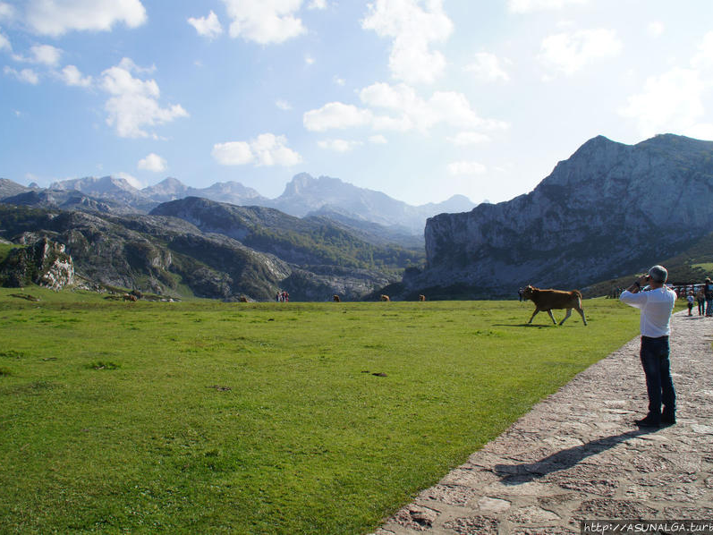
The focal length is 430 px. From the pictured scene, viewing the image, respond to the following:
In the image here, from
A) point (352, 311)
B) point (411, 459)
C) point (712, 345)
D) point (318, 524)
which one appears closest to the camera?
point (318, 524)

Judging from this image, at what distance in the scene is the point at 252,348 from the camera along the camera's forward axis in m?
19.5

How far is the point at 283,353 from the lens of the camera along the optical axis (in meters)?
18.4

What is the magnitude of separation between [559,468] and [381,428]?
346 centimetres

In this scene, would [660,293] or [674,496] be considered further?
[660,293]

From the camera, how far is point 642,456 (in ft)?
26.3

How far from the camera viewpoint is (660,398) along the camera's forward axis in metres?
9.96

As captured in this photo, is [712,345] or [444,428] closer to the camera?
[444,428]

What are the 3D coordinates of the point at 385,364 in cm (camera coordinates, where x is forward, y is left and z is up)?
(1598, -105, -358)

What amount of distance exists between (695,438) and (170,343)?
63.5 ft

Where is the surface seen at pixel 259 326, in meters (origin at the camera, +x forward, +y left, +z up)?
(28.70, 6.39, -3.96)

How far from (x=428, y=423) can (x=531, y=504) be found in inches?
131

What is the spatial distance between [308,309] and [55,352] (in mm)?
30299

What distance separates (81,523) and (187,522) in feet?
4.64

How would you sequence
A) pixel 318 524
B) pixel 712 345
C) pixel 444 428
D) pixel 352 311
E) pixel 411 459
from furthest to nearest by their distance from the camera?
pixel 352 311
pixel 712 345
pixel 444 428
pixel 411 459
pixel 318 524

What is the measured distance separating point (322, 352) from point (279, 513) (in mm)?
12568

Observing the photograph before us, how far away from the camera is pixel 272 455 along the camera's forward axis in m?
7.90

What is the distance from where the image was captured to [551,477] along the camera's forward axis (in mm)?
7303

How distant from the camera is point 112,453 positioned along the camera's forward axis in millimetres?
7946

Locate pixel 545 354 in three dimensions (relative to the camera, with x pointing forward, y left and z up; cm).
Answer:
(1812, -786, -365)

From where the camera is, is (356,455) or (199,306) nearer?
(356,455)

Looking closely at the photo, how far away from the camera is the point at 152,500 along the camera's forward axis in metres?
6.44

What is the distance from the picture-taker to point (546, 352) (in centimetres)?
1878
